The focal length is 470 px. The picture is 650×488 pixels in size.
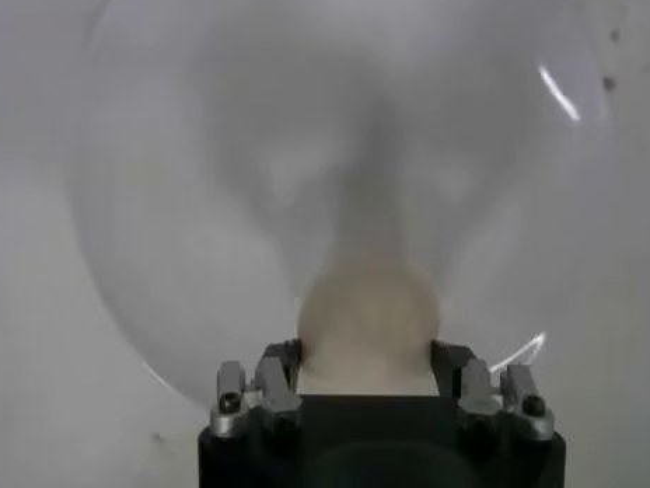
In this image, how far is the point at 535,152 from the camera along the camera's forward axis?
0.272 meters

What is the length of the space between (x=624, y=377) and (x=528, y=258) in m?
0.117

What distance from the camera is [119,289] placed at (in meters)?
0.256

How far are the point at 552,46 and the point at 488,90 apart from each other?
1.72 inches

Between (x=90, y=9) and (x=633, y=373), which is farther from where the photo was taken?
(x=633, y=373)

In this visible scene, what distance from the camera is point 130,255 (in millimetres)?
252

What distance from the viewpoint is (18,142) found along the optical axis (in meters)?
0.246

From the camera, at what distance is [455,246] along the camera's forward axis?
10.88 inches

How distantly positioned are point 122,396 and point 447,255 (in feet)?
0.675

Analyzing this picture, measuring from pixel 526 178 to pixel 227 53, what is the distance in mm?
184

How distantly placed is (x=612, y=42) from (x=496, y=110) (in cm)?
7.8

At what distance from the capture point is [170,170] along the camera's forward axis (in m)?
0.249

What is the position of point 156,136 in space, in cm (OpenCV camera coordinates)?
(-8.7, -5.5, 24.4)

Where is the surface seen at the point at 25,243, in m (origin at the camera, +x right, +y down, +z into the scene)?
(-0.159, 0.000, 0.253)

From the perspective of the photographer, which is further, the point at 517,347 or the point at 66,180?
the point at 517,347

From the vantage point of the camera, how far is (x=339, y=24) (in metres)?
0.248

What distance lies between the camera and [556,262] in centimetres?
28.5

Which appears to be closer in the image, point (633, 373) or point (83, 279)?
point (83, 279)

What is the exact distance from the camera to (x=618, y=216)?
11.08 inches

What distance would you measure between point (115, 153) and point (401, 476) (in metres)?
0.203

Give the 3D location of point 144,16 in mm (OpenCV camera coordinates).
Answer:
(-87, -110, 229)
